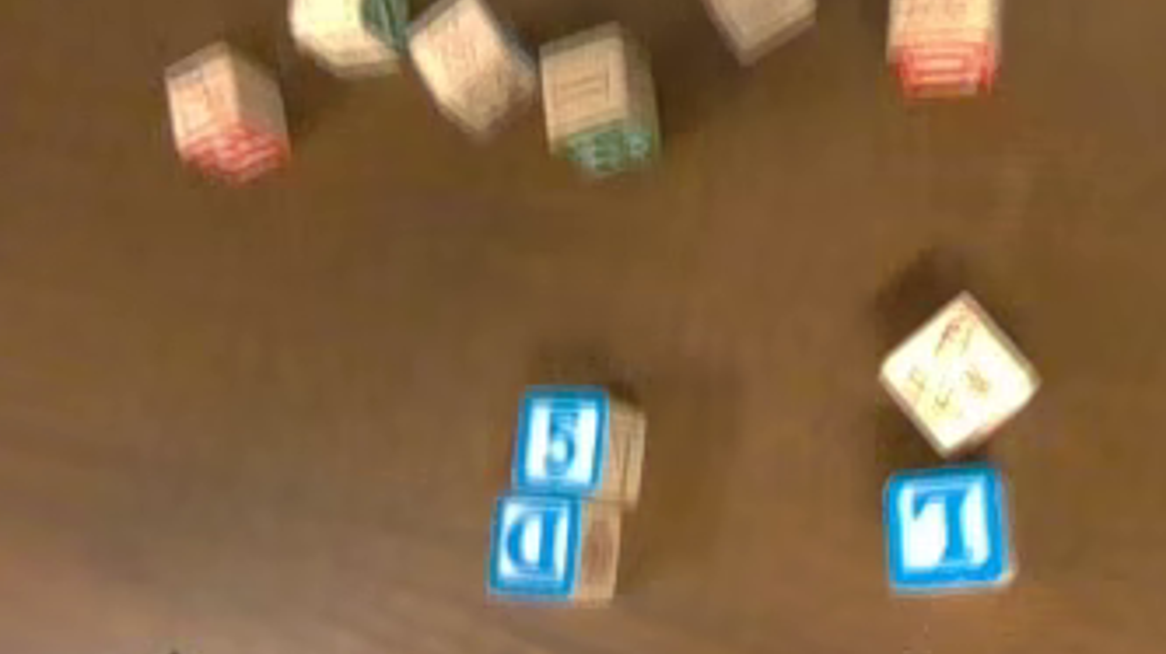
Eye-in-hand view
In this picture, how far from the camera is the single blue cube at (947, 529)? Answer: approximately 310 millimeters
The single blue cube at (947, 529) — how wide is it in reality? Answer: approximately 32 millimeters
